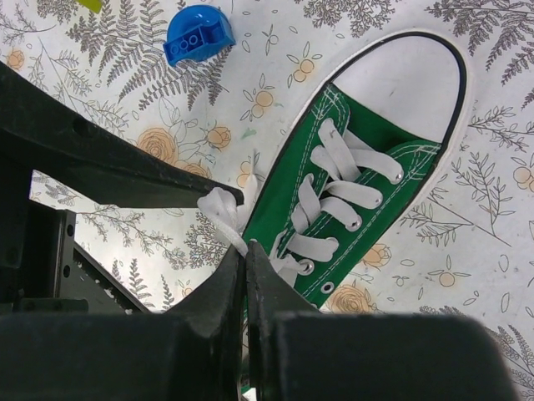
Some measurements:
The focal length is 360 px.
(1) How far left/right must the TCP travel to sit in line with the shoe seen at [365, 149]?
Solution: Right by 2.5 in
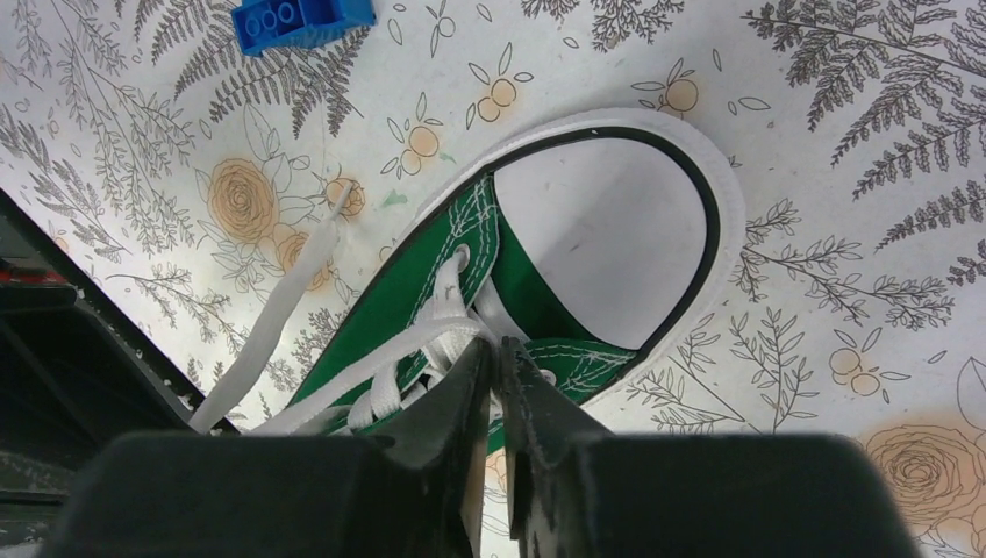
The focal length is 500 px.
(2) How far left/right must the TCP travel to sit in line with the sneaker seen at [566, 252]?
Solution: Right by 0.8 in
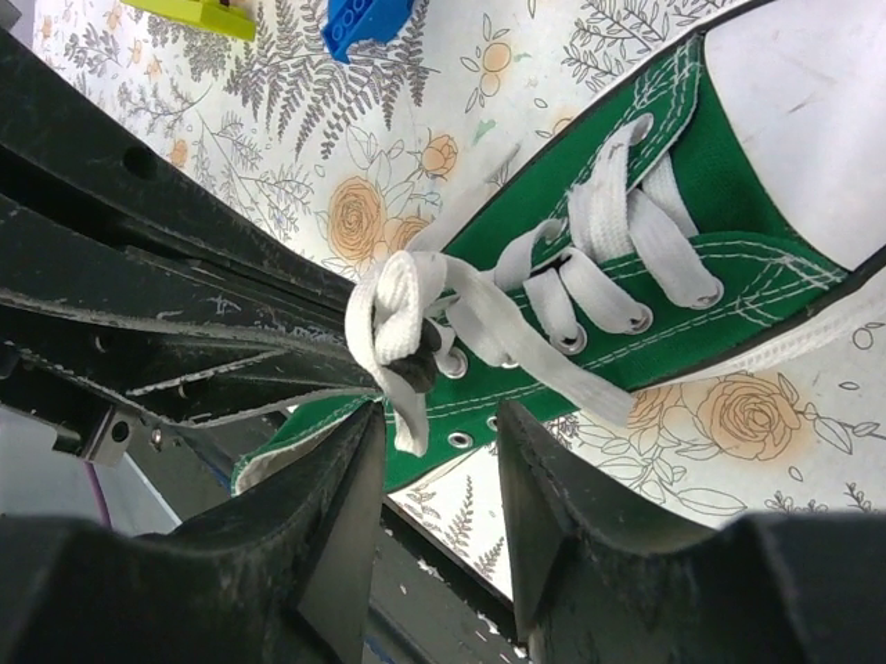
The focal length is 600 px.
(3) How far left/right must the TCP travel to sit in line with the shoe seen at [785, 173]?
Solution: Right by 3.0 in
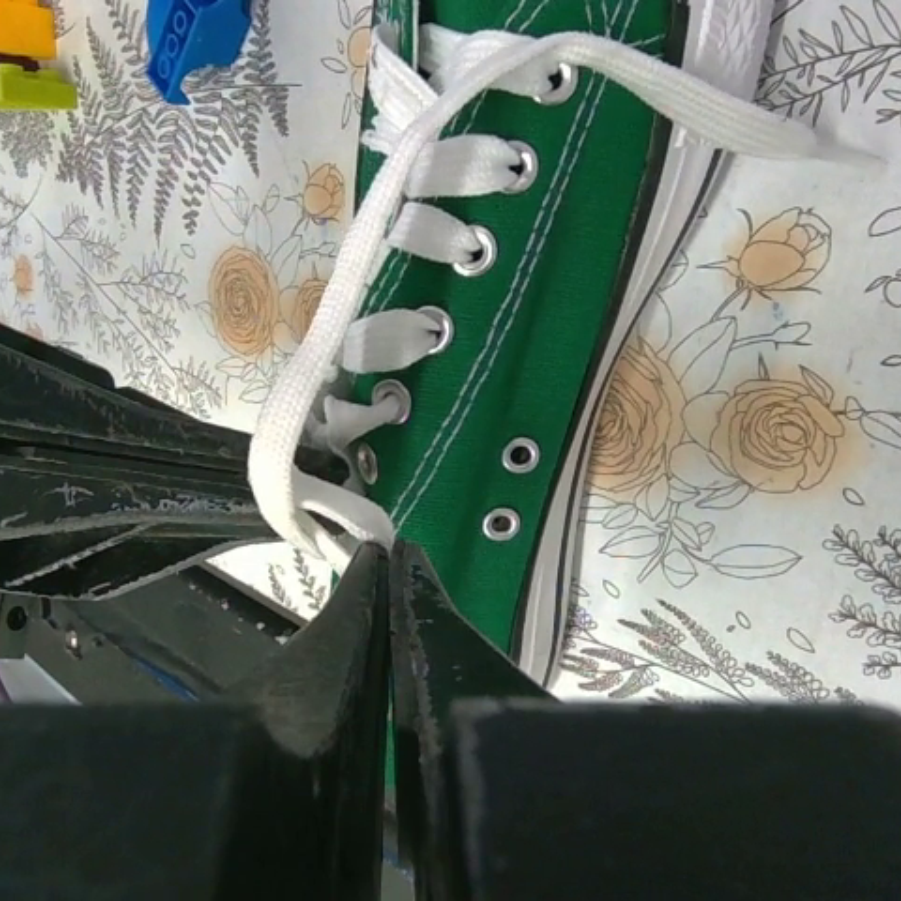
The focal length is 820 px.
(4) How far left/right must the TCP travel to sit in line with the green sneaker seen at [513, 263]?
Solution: Right by 0.9 in
